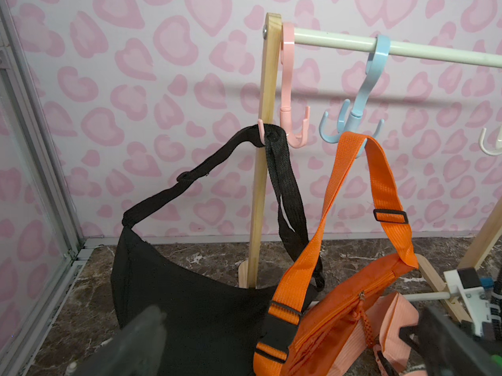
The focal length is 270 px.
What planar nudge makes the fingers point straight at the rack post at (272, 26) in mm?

left: 15, up: 87

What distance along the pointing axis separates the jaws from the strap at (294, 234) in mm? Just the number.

200

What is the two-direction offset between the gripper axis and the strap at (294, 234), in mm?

right: 6, down: 132

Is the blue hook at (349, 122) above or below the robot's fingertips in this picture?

above

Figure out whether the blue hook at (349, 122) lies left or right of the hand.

right

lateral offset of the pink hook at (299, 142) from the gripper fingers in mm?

right: 10

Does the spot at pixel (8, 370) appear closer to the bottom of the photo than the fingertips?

yes

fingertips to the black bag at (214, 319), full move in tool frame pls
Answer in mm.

left: 112, down: 282, forward: 200

